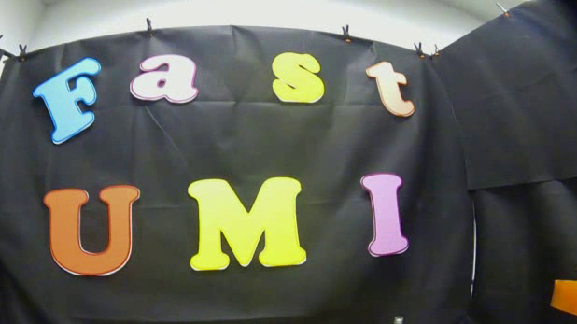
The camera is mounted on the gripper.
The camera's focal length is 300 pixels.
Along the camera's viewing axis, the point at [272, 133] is 0.926 m out.
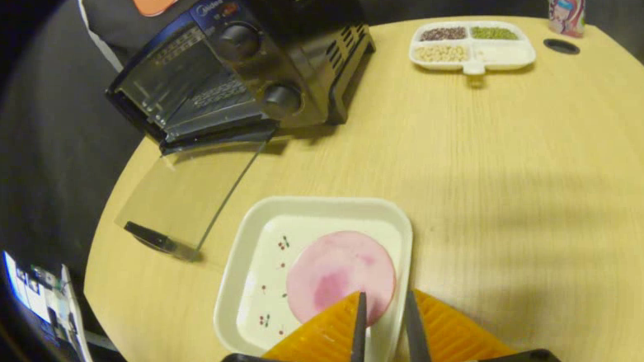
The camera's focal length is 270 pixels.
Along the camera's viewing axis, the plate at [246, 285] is 0.198 m out.
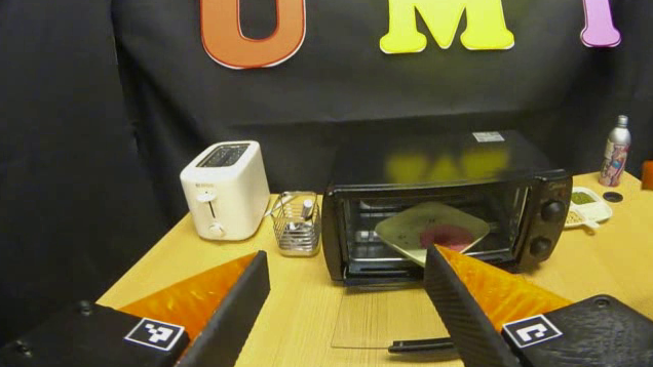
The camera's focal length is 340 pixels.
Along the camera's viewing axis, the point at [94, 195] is 0.636 m out.
